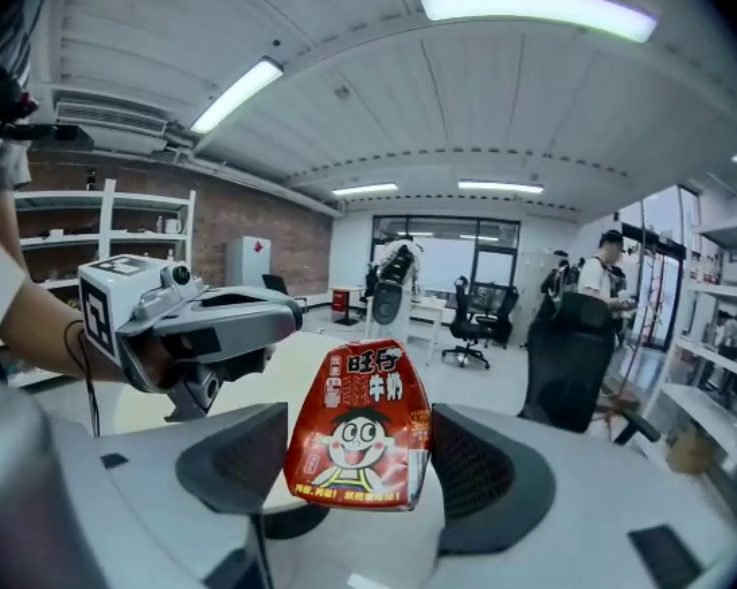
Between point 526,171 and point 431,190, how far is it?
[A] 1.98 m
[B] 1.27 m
A
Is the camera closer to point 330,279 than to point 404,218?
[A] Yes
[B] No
B
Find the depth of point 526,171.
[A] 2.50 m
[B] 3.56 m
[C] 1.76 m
A
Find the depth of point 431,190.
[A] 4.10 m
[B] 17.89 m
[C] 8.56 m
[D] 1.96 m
A
